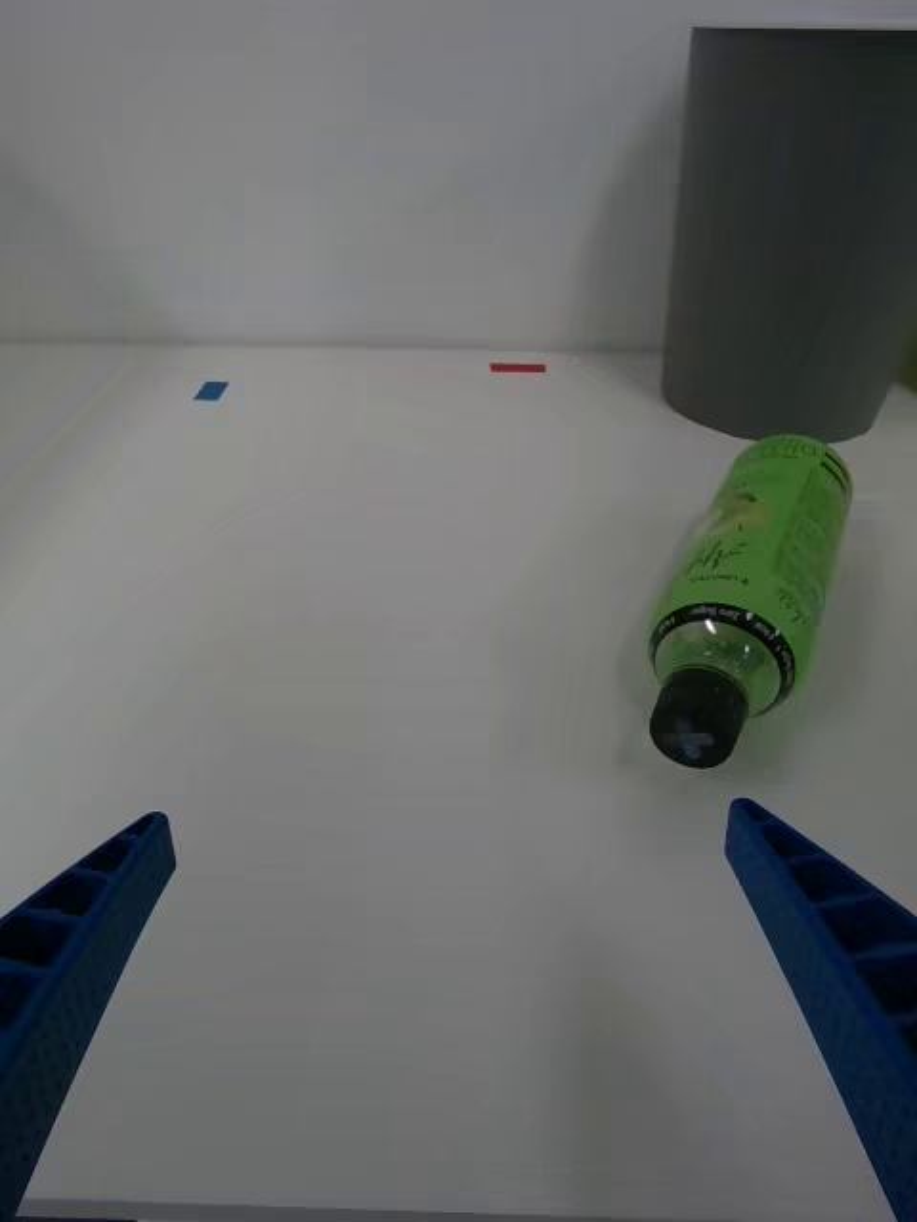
(1) Where in 3D space is the bottle, relative to the camera? Use the camera axes x right, y down, z forward and give the answer in mm.
Solution: (118, -20, 292)
